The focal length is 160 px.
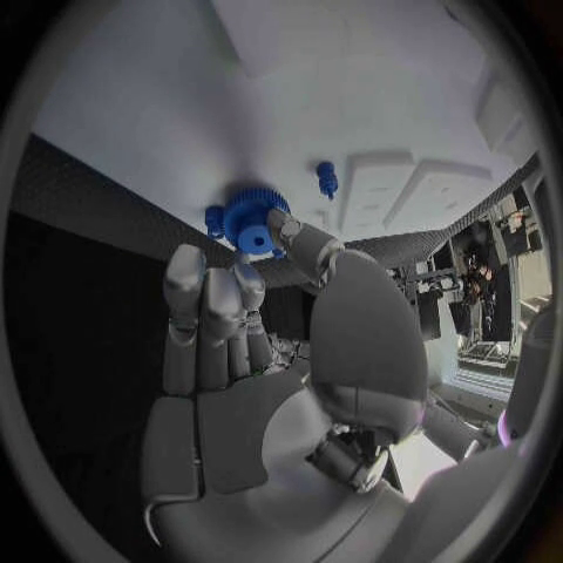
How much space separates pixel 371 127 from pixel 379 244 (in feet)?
0.847

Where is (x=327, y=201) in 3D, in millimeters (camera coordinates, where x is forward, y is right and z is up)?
(142, 50, 63)

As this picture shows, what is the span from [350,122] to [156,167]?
12.5cm

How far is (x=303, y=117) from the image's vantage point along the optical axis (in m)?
0.067

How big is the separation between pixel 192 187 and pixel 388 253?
1.400 feet

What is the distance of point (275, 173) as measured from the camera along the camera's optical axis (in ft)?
0.348

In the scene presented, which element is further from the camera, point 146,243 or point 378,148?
point 146,243

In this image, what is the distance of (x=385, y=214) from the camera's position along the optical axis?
0.157m

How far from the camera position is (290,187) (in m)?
0.122

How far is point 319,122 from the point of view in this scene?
0.070 meters

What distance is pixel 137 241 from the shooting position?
0.161 meters

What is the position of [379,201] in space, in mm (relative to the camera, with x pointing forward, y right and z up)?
(132, 103, 65)

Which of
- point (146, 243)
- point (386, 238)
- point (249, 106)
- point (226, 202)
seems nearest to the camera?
point (249, 106)

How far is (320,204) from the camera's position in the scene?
14.8 centimetres

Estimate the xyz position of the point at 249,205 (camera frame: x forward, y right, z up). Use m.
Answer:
(0.118, -0.022, 0.047)

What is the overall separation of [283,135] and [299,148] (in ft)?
0.047

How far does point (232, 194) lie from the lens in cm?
12.2

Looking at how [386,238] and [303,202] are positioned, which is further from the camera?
[386,238]

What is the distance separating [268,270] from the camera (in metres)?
0.406

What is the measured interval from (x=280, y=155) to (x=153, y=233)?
0.171m

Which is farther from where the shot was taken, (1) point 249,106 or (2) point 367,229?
(2) point 367,229

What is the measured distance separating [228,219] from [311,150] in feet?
0.255

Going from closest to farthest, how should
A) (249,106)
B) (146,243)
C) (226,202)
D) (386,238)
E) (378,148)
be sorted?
(249,106), (378,148), (226,202), (146,243), (386,238)
